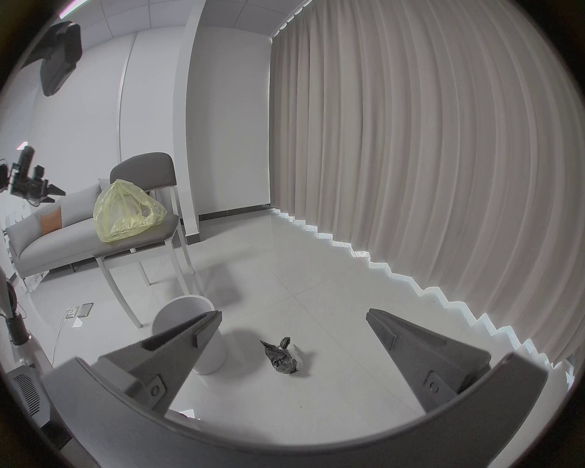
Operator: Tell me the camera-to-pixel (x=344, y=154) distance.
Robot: 1.122 metres
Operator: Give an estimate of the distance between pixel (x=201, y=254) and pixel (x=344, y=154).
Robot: 1.420 metres
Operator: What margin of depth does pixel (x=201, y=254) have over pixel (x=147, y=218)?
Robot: 0.697 metres
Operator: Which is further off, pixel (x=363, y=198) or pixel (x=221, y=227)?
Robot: pixel (x=221, y=227)
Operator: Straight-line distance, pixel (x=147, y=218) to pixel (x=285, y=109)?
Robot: 1.915 metres
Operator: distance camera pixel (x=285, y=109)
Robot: 1.628 metres
